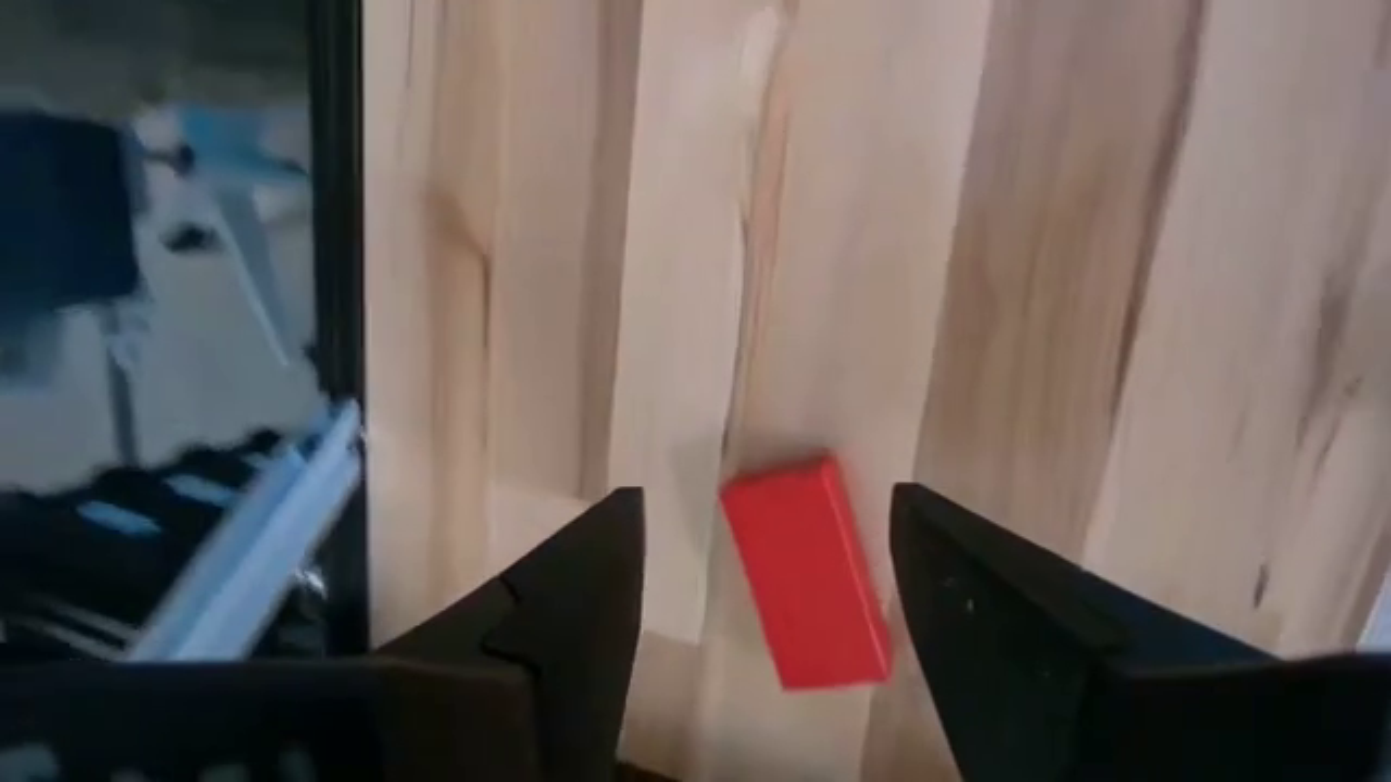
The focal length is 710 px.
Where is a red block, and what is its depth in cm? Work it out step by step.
Location: (807, 570)
Endpoints: (751, 593), (866, 560)
Span in pixels = √((866 − 751)² + (593 − 560)²) = 120 px
True span ≈ 3.4 cm
Depth = focal length × true span / span in pixels = 710 × 3.4 / 120 = 20.1 cm
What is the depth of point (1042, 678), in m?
0.07
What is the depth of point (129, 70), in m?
0.26
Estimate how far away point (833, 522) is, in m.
0.19
